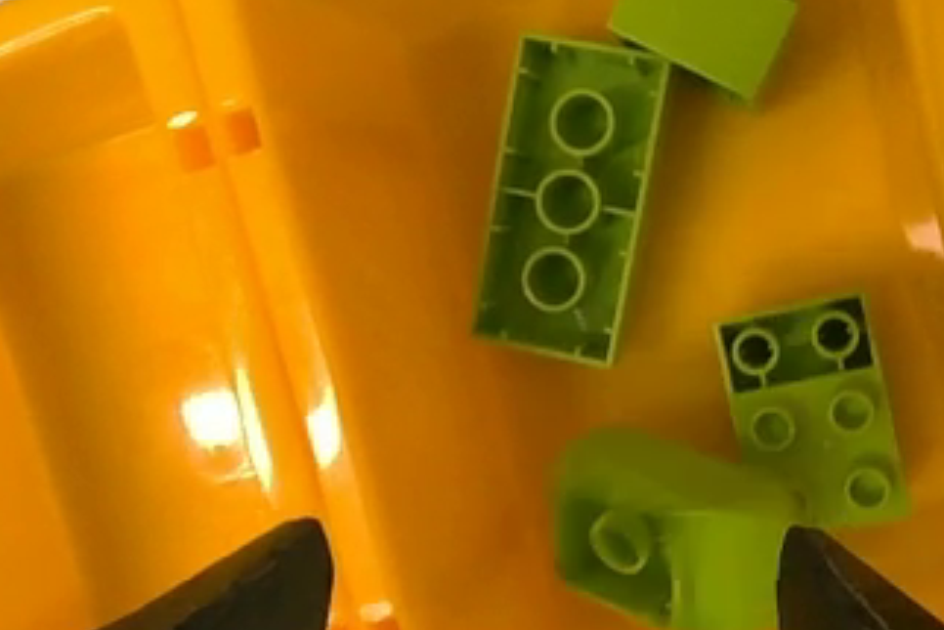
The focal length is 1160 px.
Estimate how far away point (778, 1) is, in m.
0.205
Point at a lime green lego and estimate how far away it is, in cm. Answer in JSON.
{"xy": [719, 21], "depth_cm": 20.9}
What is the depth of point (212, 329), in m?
0.273
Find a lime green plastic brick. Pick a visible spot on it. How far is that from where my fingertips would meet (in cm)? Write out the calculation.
Where the fingertips would meet: at (548, 553), depth: about 14.9 cm
Lime green plastic brick: at (581, 124), depth: about 23.5 cm
Forward = object depth - fingertip depth = 23.5 - 14.9 = 8.6 cm
Right of the fingertips: about 0.4 cm
Down from the fingertips: about -7.7 cm
Total distance = sqrt(forward^2 + right^2 + down^2) = sqrt(8.6^2 + 0.4^2 + (-7.7)^2) = 11.6 cm
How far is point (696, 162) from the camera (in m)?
0.246
